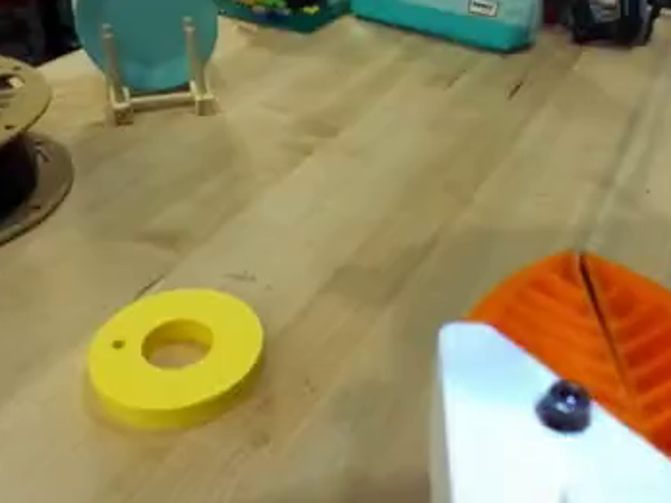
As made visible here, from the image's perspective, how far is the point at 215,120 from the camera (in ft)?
2.03

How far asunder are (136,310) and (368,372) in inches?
5.24

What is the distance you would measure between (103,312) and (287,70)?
36.1 cm

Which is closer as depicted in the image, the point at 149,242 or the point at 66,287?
the point at 66,287

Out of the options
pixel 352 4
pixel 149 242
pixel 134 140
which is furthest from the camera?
pixel 352 4

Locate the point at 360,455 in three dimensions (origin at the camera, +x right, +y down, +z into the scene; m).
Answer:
(0.013, 0.097, 0.339)

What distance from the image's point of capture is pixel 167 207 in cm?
51.2

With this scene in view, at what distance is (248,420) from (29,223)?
233mm

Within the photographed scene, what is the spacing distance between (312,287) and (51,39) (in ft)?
8.53

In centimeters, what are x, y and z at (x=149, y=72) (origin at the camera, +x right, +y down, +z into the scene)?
(-16.4, -16.0, 64.7)

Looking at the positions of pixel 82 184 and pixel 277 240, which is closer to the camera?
pixel 277 240

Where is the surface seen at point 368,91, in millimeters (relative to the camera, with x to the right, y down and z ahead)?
(32, -151, 665)

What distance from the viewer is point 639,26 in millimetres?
740

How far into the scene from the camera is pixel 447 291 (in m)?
0.43

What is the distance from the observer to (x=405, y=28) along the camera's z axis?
2.612ft

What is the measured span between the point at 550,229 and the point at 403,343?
15.6cm

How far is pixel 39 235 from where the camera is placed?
0.49 m

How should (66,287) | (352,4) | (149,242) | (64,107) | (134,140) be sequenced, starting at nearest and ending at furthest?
(66,287) → (149,242) → (134,140) → (64,107) → (352,4)

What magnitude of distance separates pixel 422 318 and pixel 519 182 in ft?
0.57

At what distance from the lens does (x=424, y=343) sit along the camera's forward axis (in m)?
0.40

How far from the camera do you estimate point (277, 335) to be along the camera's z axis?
1.331 feet

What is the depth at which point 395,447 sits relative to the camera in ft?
1.12

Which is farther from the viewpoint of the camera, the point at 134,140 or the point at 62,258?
the point at 134,140
